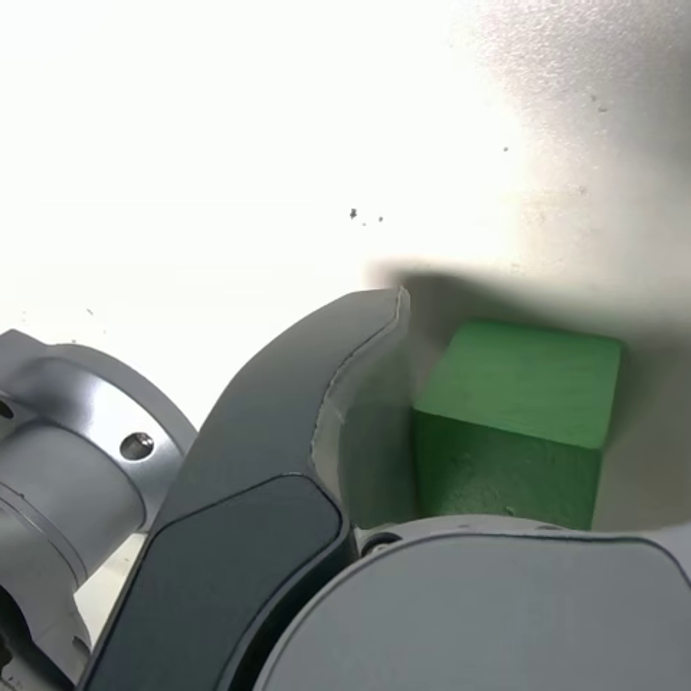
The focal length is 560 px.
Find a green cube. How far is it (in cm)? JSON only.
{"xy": [514, 406], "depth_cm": 11.7}
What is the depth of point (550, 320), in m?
0.139
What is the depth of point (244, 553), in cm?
6.5
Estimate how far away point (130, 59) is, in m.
0.146
